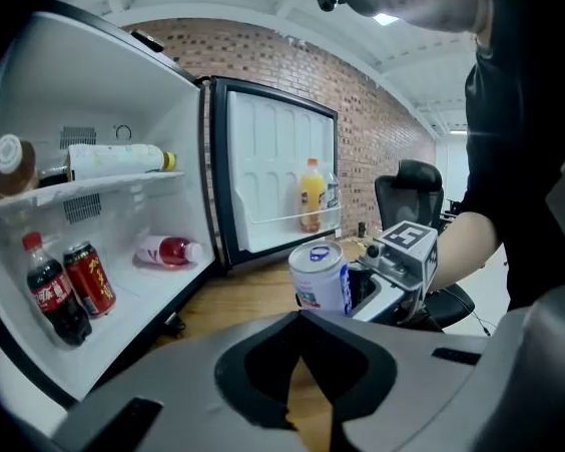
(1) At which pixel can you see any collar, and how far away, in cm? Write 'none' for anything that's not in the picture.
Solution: none
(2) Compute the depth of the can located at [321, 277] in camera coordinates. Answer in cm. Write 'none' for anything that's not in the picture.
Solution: about 11.7 cm
